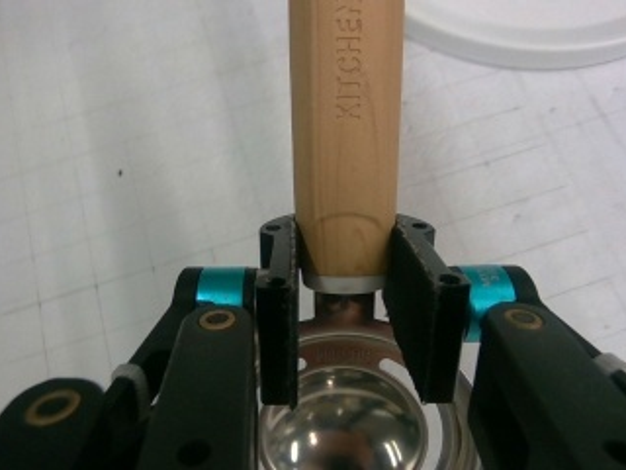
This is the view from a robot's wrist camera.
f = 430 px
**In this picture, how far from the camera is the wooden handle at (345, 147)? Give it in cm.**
9.2 centimeters

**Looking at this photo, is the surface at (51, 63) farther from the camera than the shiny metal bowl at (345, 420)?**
yes

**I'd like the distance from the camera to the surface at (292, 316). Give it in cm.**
7.5 centimeters

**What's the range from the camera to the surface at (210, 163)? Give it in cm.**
18.1 centimeters

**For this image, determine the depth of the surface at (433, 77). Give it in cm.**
19.0 centimeters

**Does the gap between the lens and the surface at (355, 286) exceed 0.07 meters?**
yes

